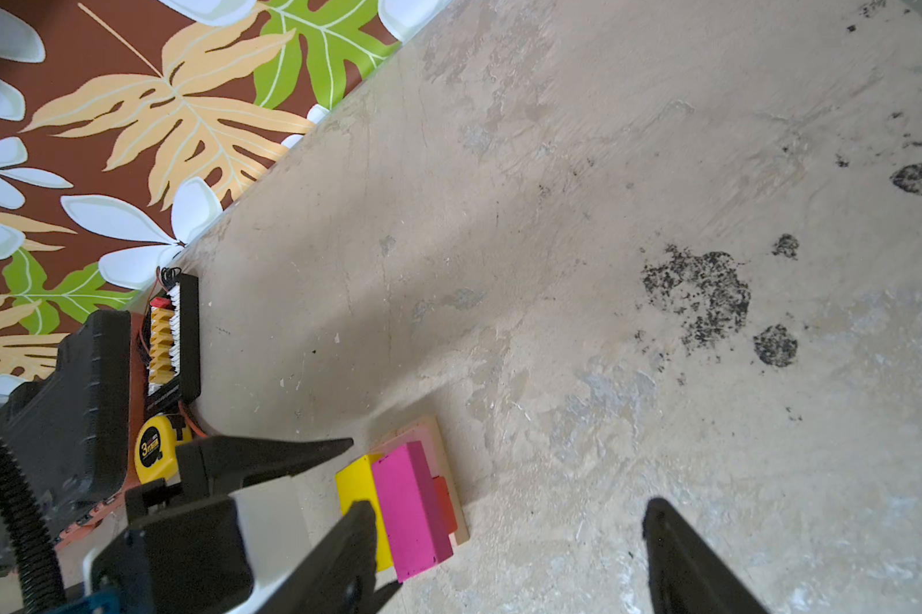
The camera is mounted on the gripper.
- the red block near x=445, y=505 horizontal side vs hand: Left.
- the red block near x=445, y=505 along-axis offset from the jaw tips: 0.094 meters.
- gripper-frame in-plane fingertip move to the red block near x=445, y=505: Left 0.034 meters; down 0.118 meters.
